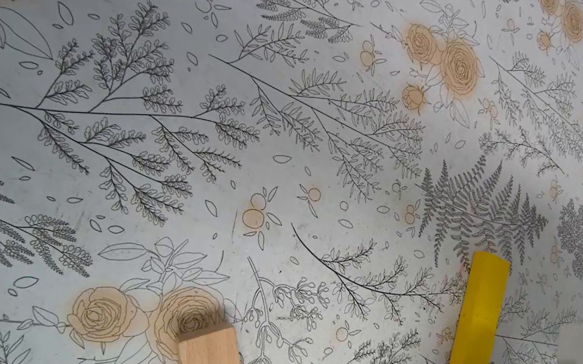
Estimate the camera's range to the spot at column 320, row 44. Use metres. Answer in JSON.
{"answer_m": 0.25}
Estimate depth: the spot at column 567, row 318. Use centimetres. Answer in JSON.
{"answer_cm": 33}
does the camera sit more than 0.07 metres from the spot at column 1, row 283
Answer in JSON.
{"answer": true}
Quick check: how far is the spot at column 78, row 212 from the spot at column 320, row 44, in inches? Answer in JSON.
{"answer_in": 7}
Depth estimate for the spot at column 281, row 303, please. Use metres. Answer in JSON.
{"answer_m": 0.23}
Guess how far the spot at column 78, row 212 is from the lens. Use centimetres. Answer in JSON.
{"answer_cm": 20}
